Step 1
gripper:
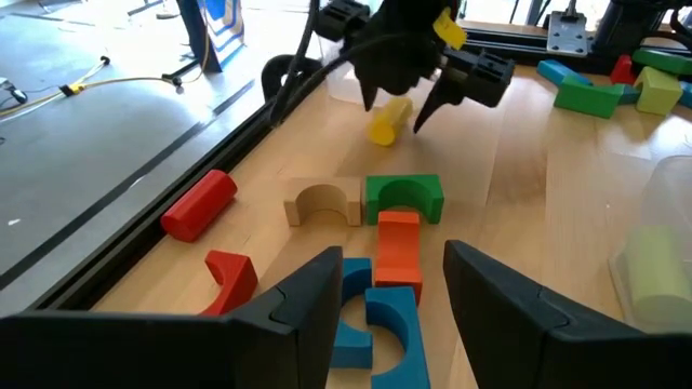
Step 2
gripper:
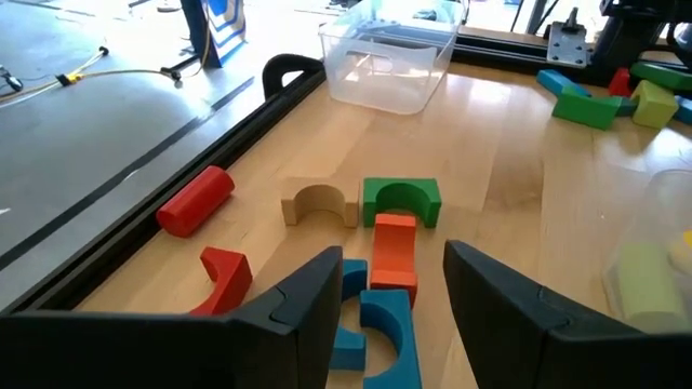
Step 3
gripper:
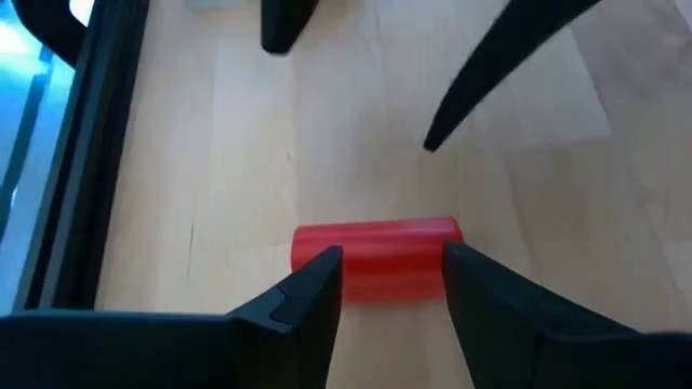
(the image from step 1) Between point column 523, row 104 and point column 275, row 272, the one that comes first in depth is point column 275, row 272.
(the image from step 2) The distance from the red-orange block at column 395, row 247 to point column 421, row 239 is 4 centimetres.
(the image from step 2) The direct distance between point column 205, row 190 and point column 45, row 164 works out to 206 centimetres.
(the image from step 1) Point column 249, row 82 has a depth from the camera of 248 centimetres.
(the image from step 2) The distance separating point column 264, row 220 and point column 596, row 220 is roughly 28 centimetres.
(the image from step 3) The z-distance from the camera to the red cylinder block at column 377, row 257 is 12 centimetres.
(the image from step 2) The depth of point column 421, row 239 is 28 centimetres.
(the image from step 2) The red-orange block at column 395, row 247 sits 26 centimetres from the camera.
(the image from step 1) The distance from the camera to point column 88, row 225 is 152 centimetres.
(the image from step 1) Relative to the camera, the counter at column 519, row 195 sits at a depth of 31 centimetres.
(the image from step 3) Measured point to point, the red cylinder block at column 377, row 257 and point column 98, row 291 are 14 centimetres apart.
